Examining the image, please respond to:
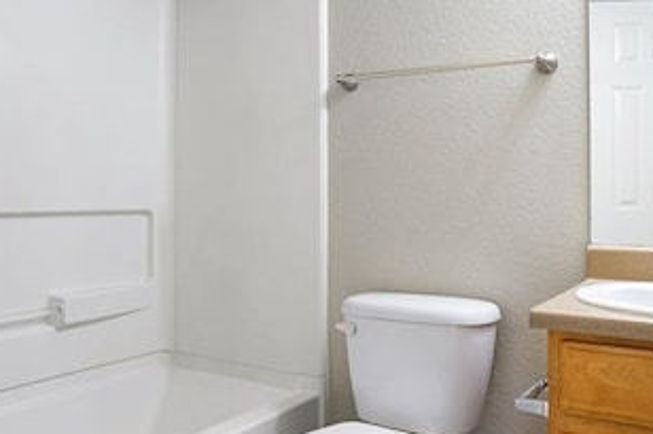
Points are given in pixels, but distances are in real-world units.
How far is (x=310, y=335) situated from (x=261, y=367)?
0.84ft

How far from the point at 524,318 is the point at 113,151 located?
159 cm

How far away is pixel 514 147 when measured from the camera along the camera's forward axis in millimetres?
2108

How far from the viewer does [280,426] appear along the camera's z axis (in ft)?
7.30

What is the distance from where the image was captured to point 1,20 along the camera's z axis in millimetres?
2113

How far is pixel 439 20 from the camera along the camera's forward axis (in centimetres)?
222

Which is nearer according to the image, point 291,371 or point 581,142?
point 581,142

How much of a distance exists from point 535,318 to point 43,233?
65.5 inches

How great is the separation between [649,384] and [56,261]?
1874mm

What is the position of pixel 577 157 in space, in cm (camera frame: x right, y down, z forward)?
(73, -18, 202)

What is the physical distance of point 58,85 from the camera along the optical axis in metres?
2.30

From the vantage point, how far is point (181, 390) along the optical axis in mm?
2631

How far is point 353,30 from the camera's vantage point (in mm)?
2382

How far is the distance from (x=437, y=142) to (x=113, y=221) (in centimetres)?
126

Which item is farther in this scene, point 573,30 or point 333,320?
point 333,320

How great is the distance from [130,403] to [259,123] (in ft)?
3.88

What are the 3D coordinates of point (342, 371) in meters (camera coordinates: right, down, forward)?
(0.05, 0.55, 2.42)

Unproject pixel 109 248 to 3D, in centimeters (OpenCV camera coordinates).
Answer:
(-85, 12, 254)

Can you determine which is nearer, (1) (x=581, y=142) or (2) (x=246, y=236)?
(1) (x=581, y=142)

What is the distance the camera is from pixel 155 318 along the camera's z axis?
2715 mm

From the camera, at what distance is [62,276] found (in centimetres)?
236
